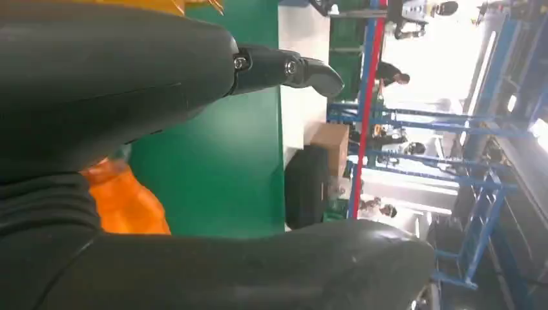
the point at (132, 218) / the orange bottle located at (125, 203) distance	1.6 centimeters.
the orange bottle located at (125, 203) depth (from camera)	26.0 centimeters.
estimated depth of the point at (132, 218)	26.5 centimeters.
